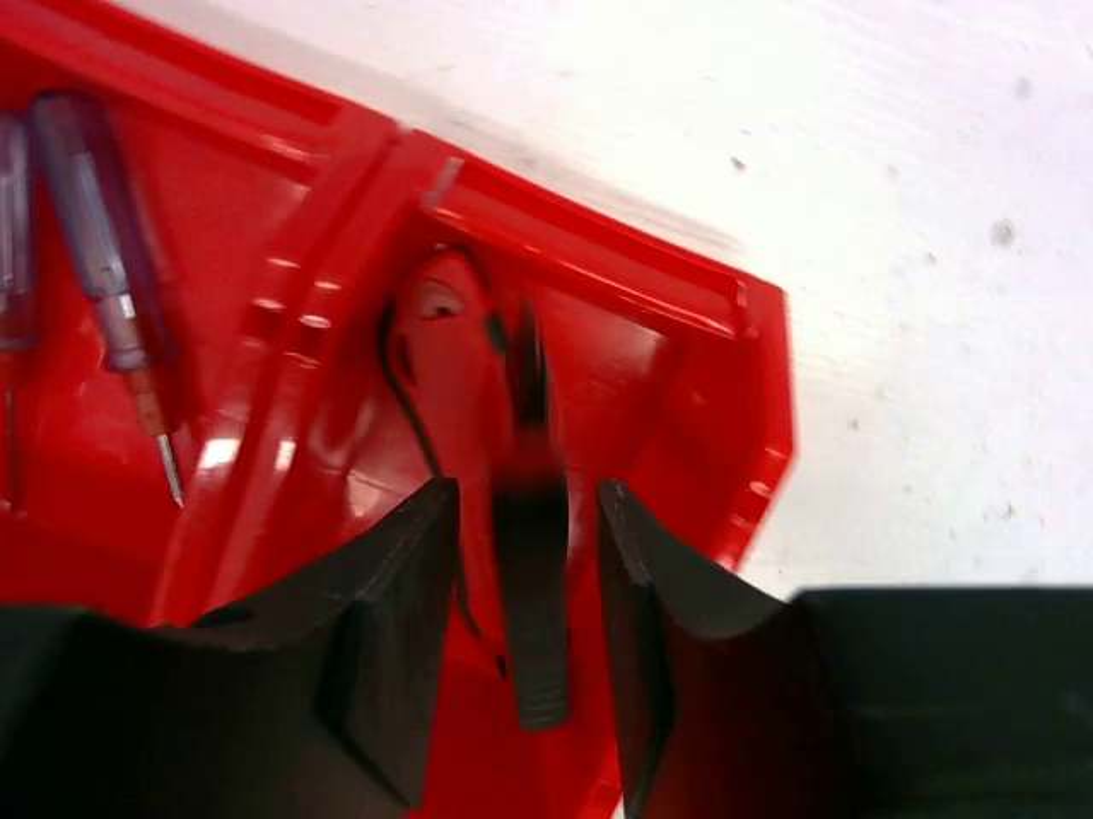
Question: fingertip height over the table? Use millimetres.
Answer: 78 mm.

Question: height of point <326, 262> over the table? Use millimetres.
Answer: 68 mm.

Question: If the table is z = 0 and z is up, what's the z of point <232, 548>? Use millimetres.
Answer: 76 mm.

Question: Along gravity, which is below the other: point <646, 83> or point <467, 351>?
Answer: Point <646, 83>.

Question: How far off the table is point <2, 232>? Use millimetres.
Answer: 16 mm.

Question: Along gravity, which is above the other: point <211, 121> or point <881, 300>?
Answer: Point <211, 121>.

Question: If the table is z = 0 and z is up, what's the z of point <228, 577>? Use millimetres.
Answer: 76 mm.

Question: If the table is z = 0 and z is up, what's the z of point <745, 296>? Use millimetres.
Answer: 38 mm.

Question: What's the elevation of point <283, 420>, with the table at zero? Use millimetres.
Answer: 73 mm.

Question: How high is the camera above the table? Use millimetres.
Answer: 219 mm.

